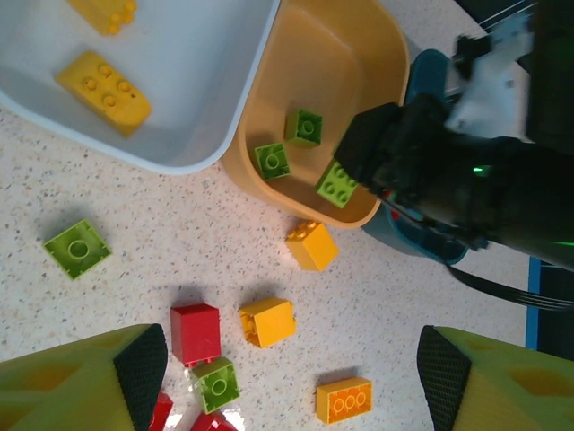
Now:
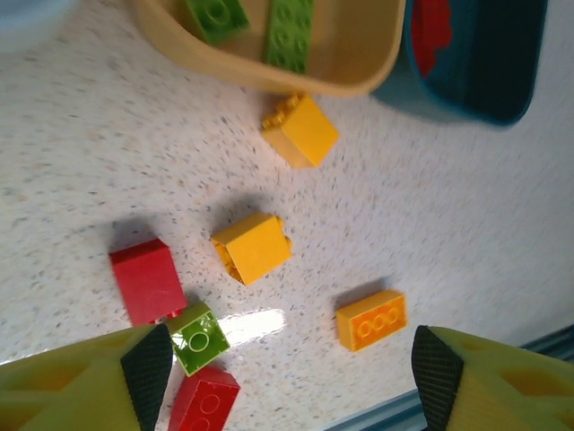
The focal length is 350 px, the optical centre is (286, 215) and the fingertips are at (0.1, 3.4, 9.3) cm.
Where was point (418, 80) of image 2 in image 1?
[392, 223]
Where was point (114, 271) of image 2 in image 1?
[171, 321]
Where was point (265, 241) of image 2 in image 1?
[280, 317]
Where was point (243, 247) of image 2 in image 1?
[265, 319]
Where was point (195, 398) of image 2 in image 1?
out of view
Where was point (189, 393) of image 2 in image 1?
[204, 428]
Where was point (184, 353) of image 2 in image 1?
[207, 394]
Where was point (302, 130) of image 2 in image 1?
[315, 244]
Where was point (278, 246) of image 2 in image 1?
[287, 323]
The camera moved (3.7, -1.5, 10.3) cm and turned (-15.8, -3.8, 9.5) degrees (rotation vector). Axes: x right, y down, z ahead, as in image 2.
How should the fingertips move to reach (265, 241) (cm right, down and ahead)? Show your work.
Same point in image 1: (280, 317)
Lens distortion: small
Without the rotation = (280, 317) rotated by (15.8, 3.8, -9.5) degrees = (312, 216)
Shift in x = 312 - 265 = 47 px
Pixels from centre = 312 - 286 = 26 px
Depth = (focal length * move right - pixels from centre * move ahead) / shift = (350 * 3.7 - 26 * 10.3) / 47 = (1295 - 267.8) / 47 = 1027.2 / 47 = 21.9 cm
Right of the camera = (x - centre x) * depth / focal length = (265 - 286) * 21.9 / 350 = -1.3 cm
Down from the camera = (y - centre y) * depth / focal length = (241 - 215) * 21.9 / 350 = 1.6 cm
From the fingertips = (right, down, depth) - fingertips = (-1.3, 1.6, 21.9) - (0.1, 3.4, 9.3) = (-1.4, -1.8, 12.6) cm
Between the fingers? no
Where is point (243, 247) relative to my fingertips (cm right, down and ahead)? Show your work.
Same point in image 1: (265, 319)
Lens distortion: small
Without the rotation = (265, 319) rotated by (15.8, 3.8, -9.5) degrees = (298, 220)
Shift in x = 298 - 243 = 55 px
Pixels from centre = 298 - 286 = 12 px
Depth = (focal length * move right - pixels from centre * move ahead) / shift = (350 * 3.7 - 12 * 10.3) / 55 = (1295 - 123.6) / 55 = 1171.4 / 55 = 21.3 cm
Right of the camera = (x - centre x) * depth / focal length = (243 - 286) * 21.3 / 350 = -2.6 cm
Down from the camera = (y - centre y) * depth / focal length = (247 - 215) * 21.3 / 350 = 1.9 cm
From the fingertips = (right, down, depth) - fingertips = (-2.6, 1.9, 21.3) - (0.1, 3.4, 9.3) = (-2.7, -1.5, 12.0) cm
Between the fingers? no
